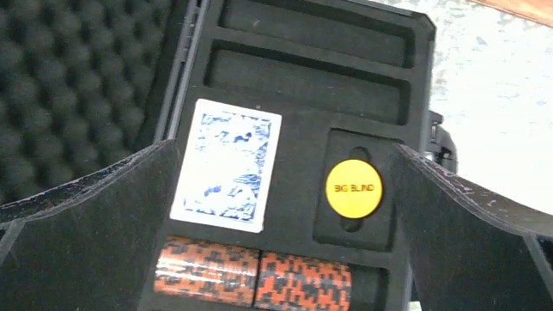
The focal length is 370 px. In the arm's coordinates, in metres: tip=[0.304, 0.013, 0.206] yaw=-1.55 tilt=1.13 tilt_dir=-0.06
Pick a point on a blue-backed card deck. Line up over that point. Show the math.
Blue-backed card deck: at (223, 186)
Going straight down, the gripper lands at: (256, 171)
Gap right in the picture ≈ -0.024 m
Gap up in the picture ≈ -0.012 m
Picture right, in the arm's axes = (cos(yaw), sin(yaw)) = (cos(-1.55), sin(-1.55)) = (0.021, -1.000)
Picture up, in the arm's axes = (-sin(yaw), cos(yaw)) = (1.000, 0.021)
Move = gap right × picture right + gap up × picture up = -0.024 × (0.021, -1.000) + (-0.012) × (1.000, 0.021) = (-0.013, 0.024) m
Target = tip + move = (0.304, 0.013) + (-0.013, 0.024) = (0.291, 0.037) m
Distance to move = √((-0.013)² + 0.024²) = 0.027 m
Lined up before moving (within 0.02 m)? 0.027 ≥ 0.02, so no
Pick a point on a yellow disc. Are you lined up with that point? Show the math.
Yellow disc: at (355, 190)
Going straight down, the gripper lands at: (256, 171)
Gap right in the picture ≈ 0.084 m
Gap up in the picture ≈ -0.013 m
Picture right, in the arm's axes = (cos(yaw), sin(yaw)) = (cos(-1.55), sin(-1.55)) = (0.021, -1.000)
Picture up, in the arm's axes = (-sin(yaw), cos(yaw)) = (1.000, 0.021)
Move = gap right × picture right + gap up × picture up = 0.084 × (0.021, -1.000) + (-0.013) × (1.000, 0.021) = (-0.011, -0.084) m
Target = tip + move = (0.304, 0.013) + (-0.011, -0.084) = (0.293, -0.071) m
Distance to move = √((-0.011)² + (-0.084)²) = 0.085 m
Lined up (within 0.02 m)? 0.085 ≥ 0.02, so no
